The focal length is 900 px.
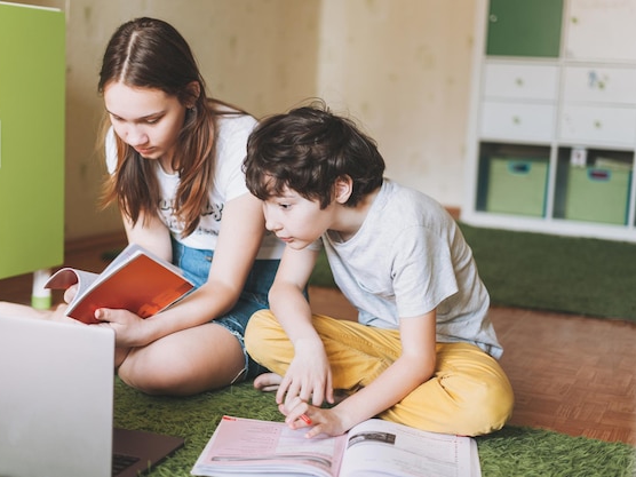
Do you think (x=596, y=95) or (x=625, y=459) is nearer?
(x=625, y=459)

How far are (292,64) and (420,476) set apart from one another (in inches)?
136

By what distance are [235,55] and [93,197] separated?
1.08 m

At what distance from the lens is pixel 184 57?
1550 millimetres

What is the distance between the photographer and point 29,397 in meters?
1.17

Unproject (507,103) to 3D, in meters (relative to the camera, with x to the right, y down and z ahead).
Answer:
(0.84, -0.60, 4.02)

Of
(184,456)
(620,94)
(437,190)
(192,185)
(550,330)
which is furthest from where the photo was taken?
(437,190)

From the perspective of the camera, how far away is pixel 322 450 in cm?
133

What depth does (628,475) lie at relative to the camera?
4.54 ft

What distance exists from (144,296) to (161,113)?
1.02ft

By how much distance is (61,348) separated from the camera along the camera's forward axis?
1143mm

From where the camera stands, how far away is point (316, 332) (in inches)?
59.3

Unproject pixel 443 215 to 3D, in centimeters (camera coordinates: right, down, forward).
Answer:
(21, -4, 151)

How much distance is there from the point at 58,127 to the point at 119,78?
0.84 m

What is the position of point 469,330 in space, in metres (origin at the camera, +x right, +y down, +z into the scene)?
(0.27, 0.17, 1.63)

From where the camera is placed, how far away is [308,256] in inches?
63.7

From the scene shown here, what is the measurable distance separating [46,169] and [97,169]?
89 centimetres

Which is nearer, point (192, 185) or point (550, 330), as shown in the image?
point (192, 185)

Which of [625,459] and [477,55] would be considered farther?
[477,55]

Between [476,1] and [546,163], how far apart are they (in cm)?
90

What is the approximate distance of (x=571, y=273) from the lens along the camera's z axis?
3035mm

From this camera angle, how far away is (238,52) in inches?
154

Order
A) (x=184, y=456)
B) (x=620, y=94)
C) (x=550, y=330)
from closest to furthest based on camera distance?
(x=184, y=456) < (x=550, y=330) < (x=620, y=94)
